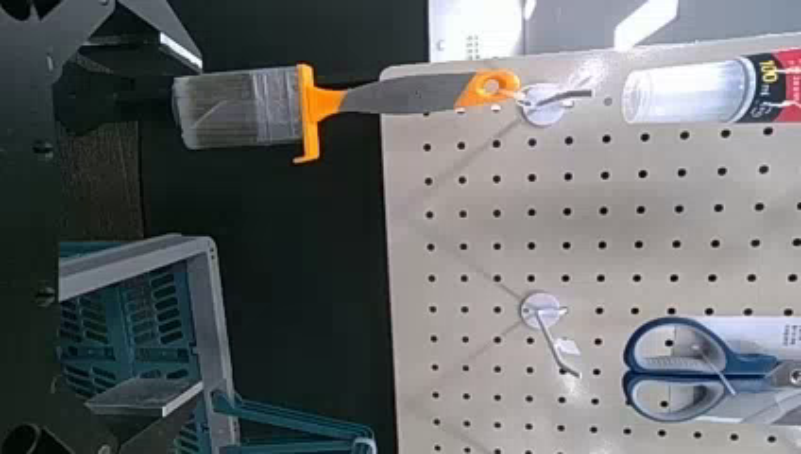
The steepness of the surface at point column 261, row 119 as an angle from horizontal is 7°.
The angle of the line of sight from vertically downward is 11°.
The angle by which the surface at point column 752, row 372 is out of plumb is 79°.
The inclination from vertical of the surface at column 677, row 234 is 87°.
